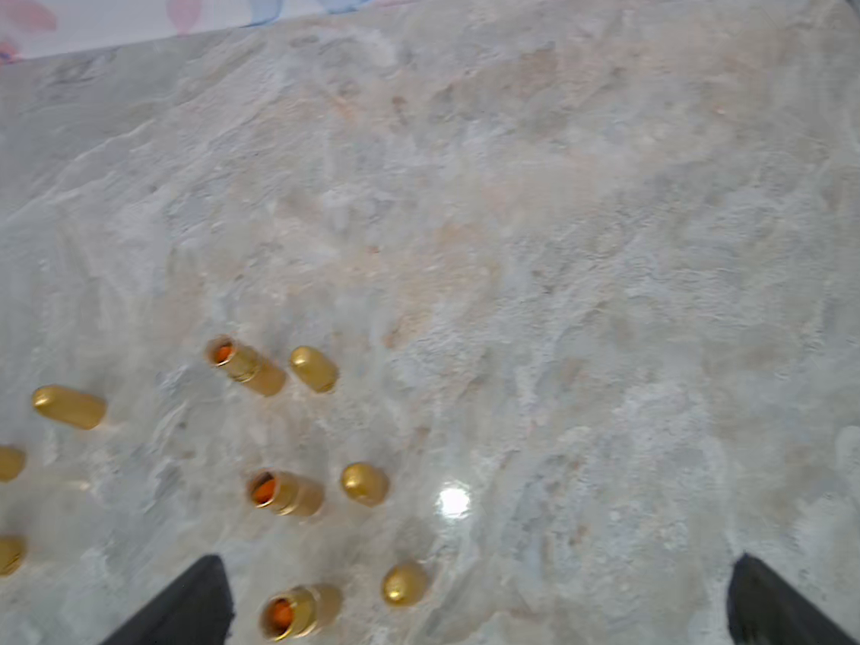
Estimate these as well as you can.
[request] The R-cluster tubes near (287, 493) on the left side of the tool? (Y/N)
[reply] Y
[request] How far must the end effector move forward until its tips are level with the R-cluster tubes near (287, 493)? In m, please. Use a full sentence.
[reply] For the fingertips to be even with the R-cluster tubes near (287, 493), the arm must advance 0.118 m.
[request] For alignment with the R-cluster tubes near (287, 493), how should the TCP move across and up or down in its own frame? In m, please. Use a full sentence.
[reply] In the end effector's frame, pointing the fingers straight at the R-cluster tubes near (287, 493) calls for a shift of 0.098 m to the left and 0.104 m down.
